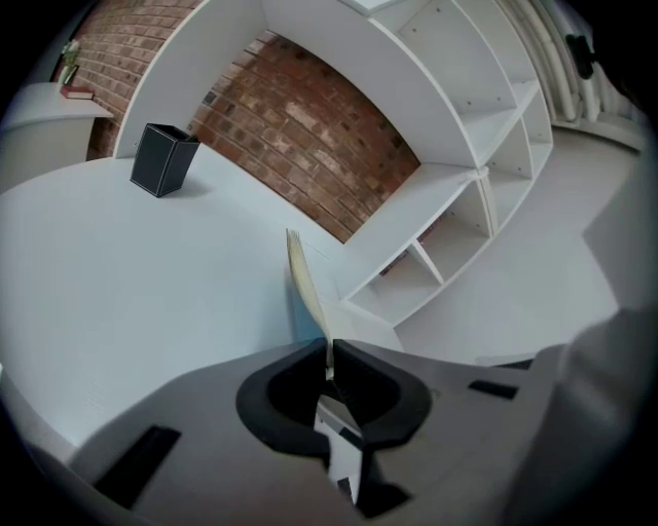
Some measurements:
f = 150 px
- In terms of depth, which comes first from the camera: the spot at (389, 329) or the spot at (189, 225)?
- The spot at (189, 225) is closest.
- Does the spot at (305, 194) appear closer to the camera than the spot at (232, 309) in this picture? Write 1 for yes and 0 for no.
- 0
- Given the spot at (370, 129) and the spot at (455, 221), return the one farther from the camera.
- Probably the spot at (455, 221).
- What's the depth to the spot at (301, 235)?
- Around 55.6 cm.
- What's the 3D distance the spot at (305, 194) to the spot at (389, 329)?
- Roughly 59.5 cm in a straight line.
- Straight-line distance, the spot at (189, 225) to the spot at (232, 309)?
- About 18.9 cm, straight-line.
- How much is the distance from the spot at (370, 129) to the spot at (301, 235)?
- It's about 46.3 cm.
